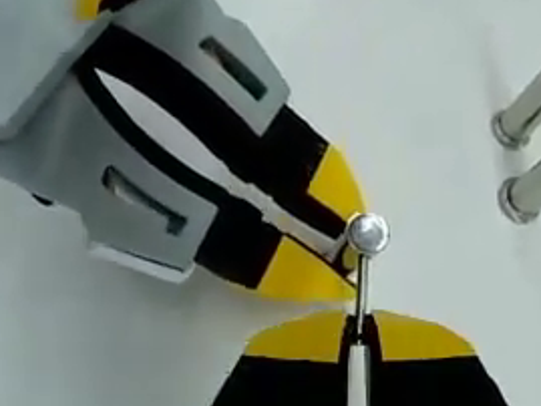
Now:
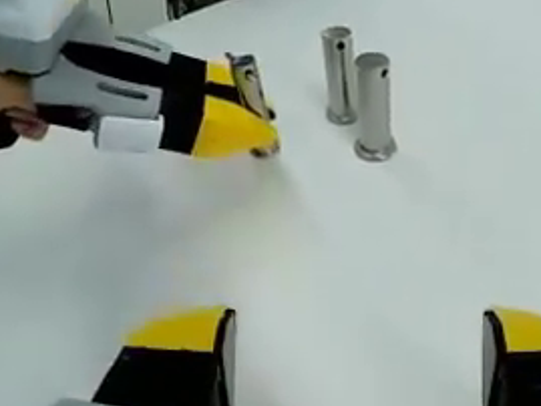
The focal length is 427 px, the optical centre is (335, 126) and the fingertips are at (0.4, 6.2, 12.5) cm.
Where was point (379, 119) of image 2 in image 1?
out of view
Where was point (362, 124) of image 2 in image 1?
[528, 173]
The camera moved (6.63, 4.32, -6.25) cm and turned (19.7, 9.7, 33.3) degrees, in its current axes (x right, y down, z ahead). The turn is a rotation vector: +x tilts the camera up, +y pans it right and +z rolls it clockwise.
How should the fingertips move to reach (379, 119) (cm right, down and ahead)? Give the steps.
In image 1: out of view, so can't triangulate
Depth ≈ 24.9 cm
Right of the camera = (x - centre x) × depth / focal length = (379 - 335) × 24.9 / 427 = 2.6 cm
Down from the camera = (y - centre y) × depth / focal length = (119 - 126) × 24.9 / 427 = -0.4 cm
From the fingertips = (right, down, depth) - fingertips = (2.6, -0.4, 24.9) - (0.4, 6.2, 12.5) = (2.2, -6.6, 12.4) cm
Would closing now pinch that exact spot? no
